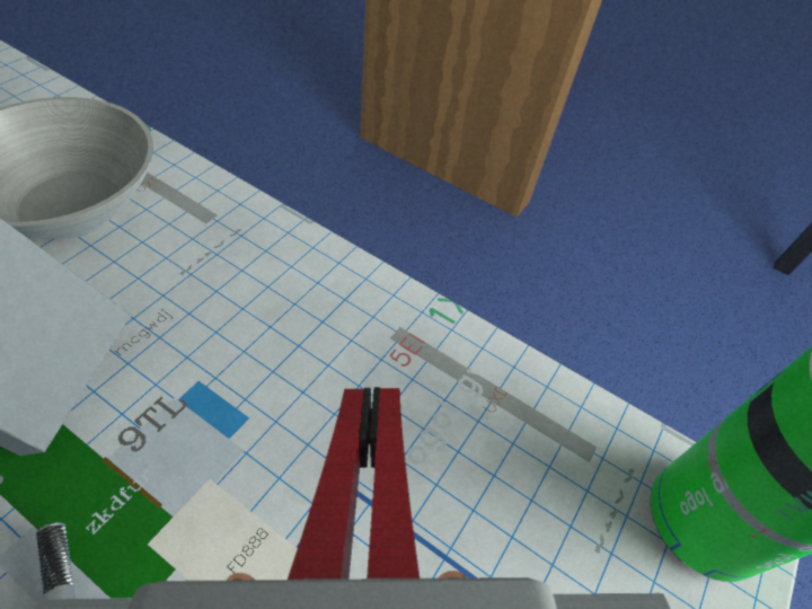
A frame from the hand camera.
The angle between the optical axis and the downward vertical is 38 degrees.
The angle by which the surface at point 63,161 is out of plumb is 42 degrees.
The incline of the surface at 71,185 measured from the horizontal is 0 degrees.
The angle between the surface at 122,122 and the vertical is 29 degrees.
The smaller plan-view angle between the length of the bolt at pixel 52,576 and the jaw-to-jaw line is 64 degrees.
